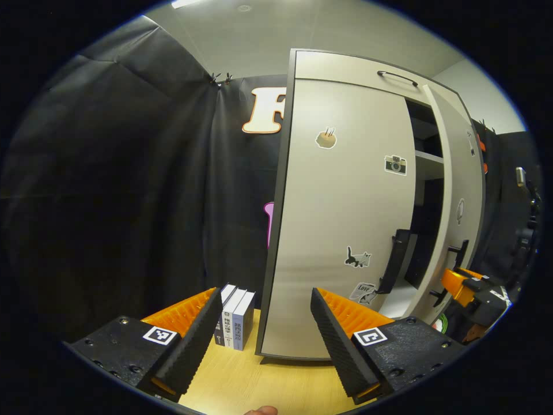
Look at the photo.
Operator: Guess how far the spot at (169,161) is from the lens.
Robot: ~0.566 metres
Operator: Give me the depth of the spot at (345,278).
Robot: ~0.319 metres
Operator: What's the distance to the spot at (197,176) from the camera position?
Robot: ~0.761 metres
